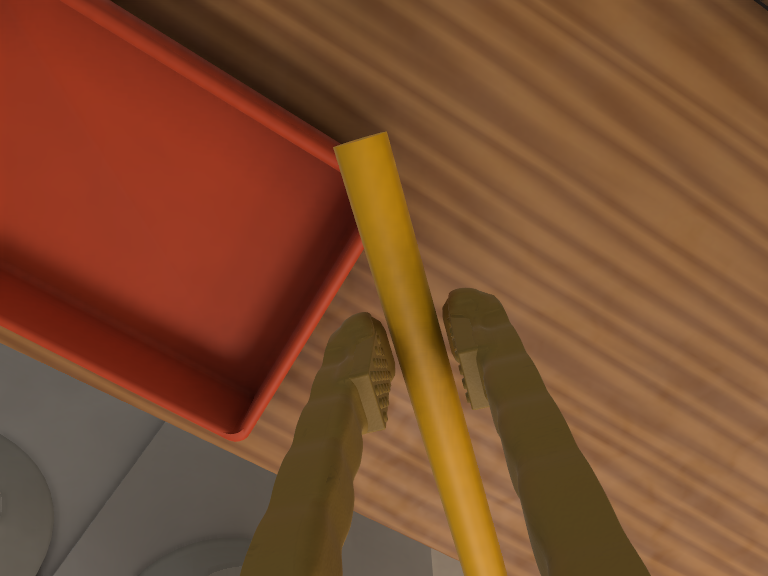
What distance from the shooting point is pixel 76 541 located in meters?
0.89

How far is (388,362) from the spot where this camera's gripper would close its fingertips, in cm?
1.3

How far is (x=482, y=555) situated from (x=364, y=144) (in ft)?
0.49

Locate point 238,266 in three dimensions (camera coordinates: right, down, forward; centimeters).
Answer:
(-8.9, -1.3, 32.1)

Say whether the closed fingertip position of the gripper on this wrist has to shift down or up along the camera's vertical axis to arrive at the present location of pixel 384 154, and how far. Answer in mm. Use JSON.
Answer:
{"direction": "up", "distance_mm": 54}

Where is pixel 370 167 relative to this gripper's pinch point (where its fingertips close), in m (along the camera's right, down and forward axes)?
(-0.015, -0.050, -0.028)

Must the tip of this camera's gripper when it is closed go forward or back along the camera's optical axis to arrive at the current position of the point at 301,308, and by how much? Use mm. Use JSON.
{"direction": "forward", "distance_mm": 156}

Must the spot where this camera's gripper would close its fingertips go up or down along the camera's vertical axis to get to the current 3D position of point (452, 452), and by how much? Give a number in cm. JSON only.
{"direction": "down", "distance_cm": 3.8}

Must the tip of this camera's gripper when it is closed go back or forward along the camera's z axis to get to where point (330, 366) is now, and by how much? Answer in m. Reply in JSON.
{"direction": "back", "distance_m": 0.021}

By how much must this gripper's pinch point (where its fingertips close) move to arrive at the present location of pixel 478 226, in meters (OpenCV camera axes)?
(0.046, -0.054, 0.144)

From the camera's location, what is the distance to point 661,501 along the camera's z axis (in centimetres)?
38.1

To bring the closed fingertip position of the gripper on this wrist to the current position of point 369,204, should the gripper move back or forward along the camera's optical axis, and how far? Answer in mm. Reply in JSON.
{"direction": "back", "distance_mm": 24}

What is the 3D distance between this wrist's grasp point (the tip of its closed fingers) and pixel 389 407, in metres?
0.20

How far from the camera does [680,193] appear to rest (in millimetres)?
307

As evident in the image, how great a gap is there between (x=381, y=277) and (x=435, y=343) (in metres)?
0.03

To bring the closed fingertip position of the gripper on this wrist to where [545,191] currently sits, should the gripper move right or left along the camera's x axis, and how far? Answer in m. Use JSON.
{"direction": "right", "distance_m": 0.084}

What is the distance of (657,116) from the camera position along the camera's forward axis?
0.29 meters

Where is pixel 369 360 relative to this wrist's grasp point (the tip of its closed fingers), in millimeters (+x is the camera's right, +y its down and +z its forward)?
(-15, 3, -28)

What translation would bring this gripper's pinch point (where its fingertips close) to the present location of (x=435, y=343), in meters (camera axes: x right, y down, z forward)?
(0.005, 0.000, -0.009)
